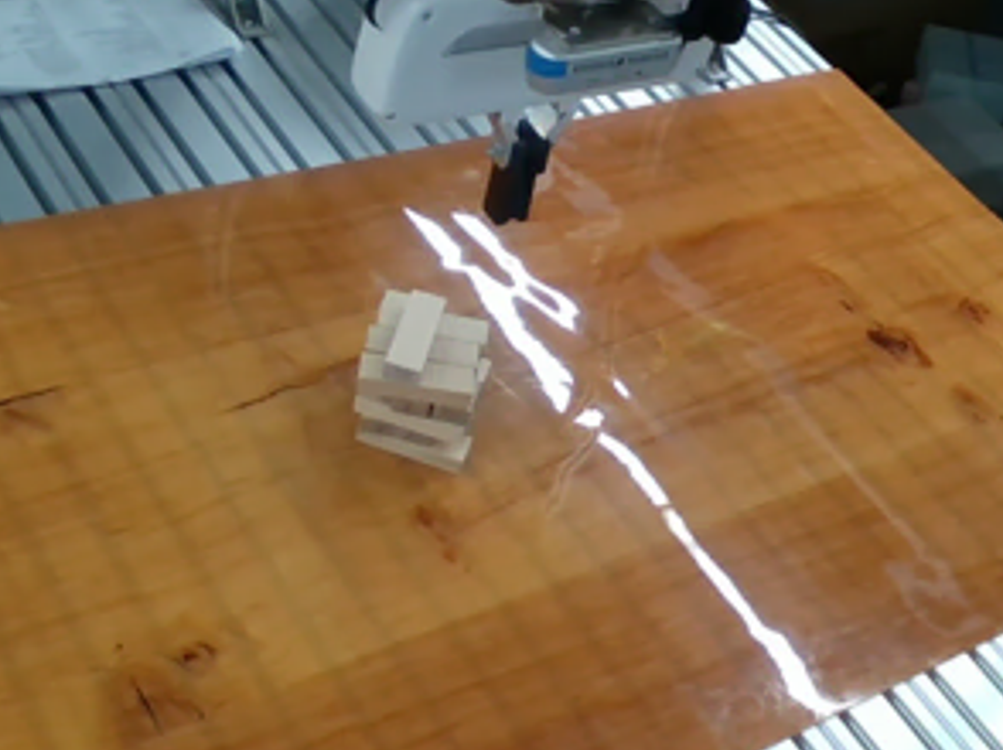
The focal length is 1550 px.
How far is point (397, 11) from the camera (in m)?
0.725
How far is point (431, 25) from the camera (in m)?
0.727
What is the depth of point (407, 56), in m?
0.733
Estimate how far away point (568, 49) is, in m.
0.787
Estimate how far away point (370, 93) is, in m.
0.754
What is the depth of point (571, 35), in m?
0.785
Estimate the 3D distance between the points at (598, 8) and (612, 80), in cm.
6.2
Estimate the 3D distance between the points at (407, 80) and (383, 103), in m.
0.017
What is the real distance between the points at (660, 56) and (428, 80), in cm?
14.1
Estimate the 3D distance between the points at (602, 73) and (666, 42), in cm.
4.0
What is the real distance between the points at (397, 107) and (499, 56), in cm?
5.8
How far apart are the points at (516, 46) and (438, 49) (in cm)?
4.7
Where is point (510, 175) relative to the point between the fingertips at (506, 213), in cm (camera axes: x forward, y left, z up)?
-3.4, -0.5, 1.6
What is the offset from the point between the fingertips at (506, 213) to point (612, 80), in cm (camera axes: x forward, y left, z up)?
-5.8, -6.1, 6.4
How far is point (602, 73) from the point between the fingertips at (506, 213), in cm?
10.8
